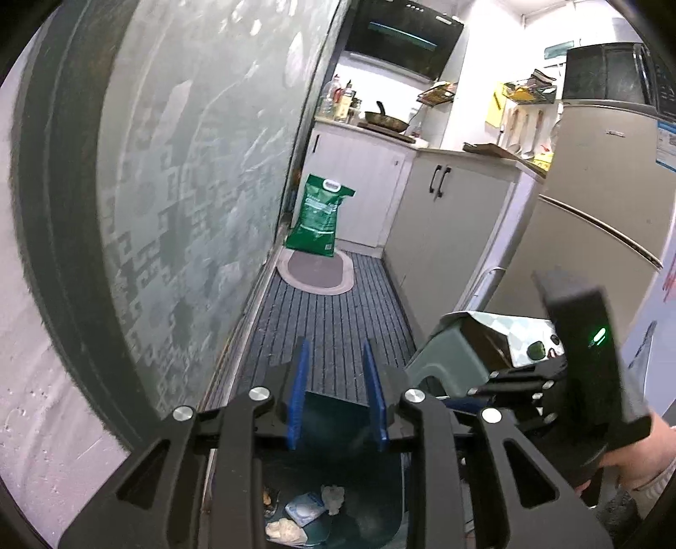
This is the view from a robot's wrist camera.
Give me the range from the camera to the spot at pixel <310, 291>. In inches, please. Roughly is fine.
Looks like 43 inches.

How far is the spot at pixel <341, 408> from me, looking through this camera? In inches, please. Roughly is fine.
About 14 inches.

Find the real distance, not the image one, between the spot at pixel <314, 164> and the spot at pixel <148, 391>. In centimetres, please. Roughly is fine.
My estimate is 135 centimetres.

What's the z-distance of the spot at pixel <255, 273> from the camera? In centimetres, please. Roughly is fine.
79 centimetres or so.

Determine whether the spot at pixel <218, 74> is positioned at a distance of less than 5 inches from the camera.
no

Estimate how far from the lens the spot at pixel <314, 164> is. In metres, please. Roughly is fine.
Approximately 1.32 metres.

